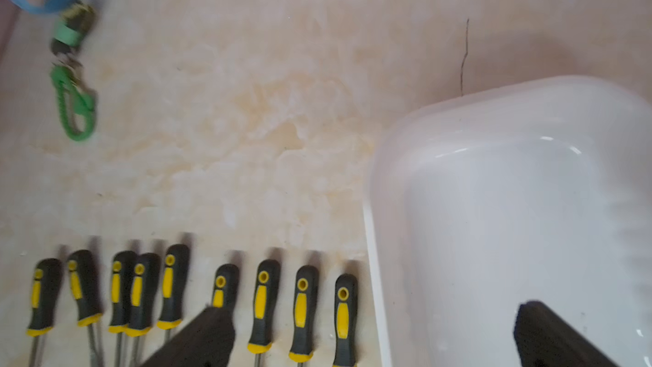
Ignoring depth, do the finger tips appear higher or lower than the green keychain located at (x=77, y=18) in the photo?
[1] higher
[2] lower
2

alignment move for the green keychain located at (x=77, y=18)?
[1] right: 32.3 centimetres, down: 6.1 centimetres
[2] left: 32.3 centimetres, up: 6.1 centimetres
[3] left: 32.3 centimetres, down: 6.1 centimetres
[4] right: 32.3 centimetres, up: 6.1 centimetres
2

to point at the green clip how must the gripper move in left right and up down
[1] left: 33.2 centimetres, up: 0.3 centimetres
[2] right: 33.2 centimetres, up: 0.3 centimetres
1

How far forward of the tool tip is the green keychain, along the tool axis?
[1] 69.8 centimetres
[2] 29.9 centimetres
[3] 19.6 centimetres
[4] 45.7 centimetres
2

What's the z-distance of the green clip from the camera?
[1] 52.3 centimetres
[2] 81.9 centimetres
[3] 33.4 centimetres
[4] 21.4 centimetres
3

